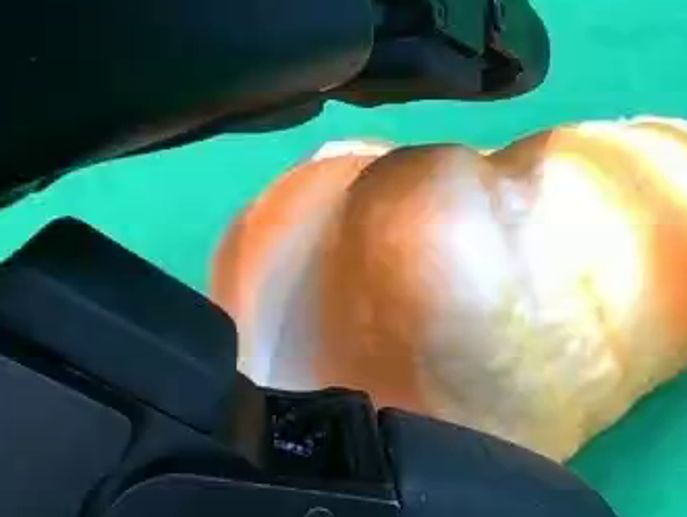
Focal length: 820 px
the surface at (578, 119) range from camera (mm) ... 246
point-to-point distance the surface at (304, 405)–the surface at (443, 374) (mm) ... 52
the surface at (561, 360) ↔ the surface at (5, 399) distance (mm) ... 101
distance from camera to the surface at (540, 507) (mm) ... 95
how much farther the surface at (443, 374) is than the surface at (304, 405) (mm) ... 46
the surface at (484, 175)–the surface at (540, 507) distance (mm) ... 75
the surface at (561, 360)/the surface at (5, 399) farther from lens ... surface at (561, 360)
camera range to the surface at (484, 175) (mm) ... 154
